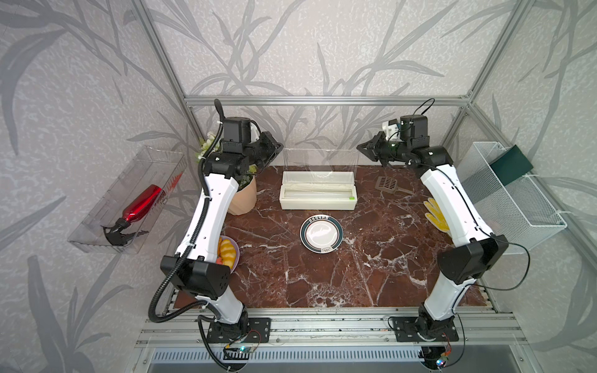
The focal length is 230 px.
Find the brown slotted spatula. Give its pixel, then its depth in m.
(388, 184), 1.128 m
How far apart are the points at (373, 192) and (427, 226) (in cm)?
28.2
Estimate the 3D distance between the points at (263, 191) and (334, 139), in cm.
44.0
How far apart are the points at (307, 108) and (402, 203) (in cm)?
62.4
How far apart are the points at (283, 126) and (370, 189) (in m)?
0.53
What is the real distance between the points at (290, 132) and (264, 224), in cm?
45.4
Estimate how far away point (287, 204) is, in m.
1.04
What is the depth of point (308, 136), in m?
1.13
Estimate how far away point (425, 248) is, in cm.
94.3
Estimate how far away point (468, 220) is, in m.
0.48
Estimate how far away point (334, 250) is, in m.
0.92
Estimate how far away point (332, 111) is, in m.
1.03
